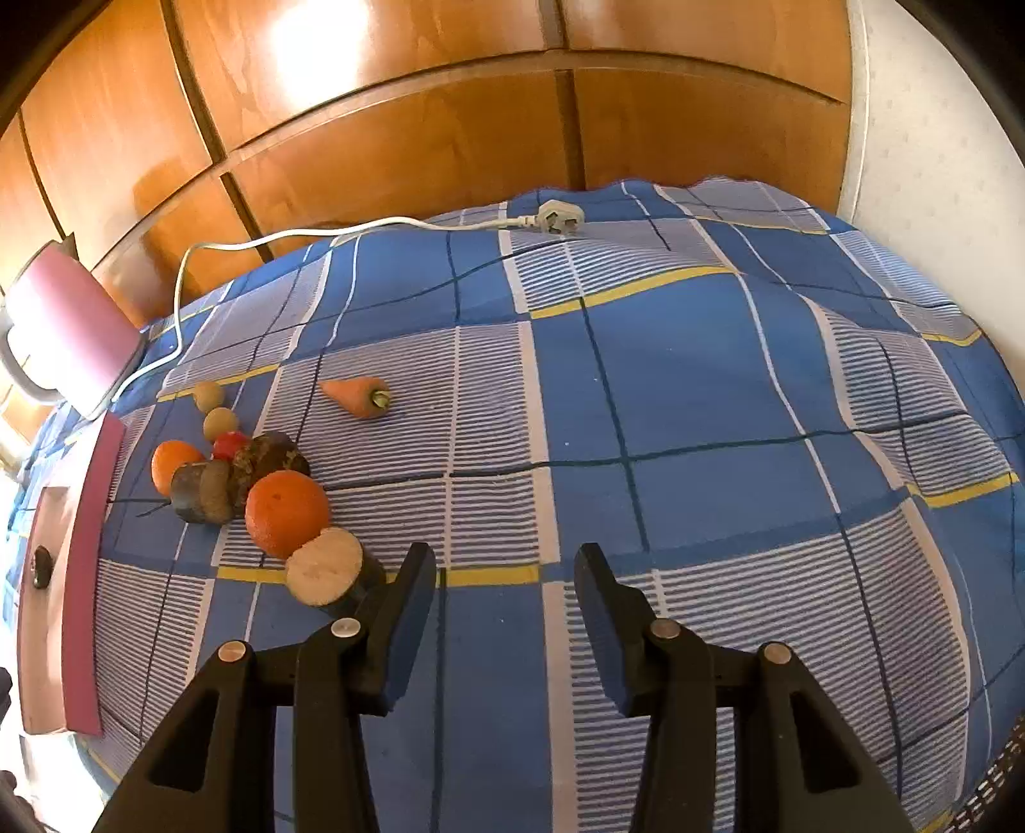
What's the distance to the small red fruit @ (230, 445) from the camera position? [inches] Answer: Around 7.1 in.
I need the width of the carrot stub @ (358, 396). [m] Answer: Around 0.021 m.
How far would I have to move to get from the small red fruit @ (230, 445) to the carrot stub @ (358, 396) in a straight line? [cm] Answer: Around 8.3 cm.
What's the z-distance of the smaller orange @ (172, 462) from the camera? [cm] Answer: Around 16.5 cm.
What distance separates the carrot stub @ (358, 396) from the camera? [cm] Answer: Around 18.7 cm.
